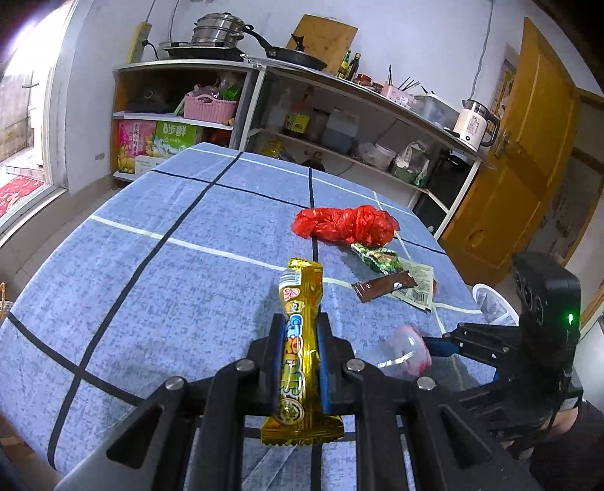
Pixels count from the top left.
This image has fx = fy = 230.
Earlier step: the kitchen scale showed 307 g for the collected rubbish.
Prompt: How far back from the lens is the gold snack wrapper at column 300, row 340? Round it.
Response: Depth: 10 cm.

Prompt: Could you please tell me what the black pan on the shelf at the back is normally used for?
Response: It is normally used for frying or cooking food.

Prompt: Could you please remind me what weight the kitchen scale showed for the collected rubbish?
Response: 307 g

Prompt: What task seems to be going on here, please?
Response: Picking up wrappers from a table

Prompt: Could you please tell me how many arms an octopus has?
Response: Eight arms

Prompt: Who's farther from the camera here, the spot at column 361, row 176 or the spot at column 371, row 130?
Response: The spot at column 361, row 176 is the farther one.

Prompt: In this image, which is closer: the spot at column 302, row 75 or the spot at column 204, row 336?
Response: It looks like the spot at column 204, row 336 is nearer.

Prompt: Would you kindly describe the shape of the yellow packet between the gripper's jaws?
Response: It is long, narrow and roughly rectangular.

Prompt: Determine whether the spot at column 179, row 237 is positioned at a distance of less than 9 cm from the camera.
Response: no

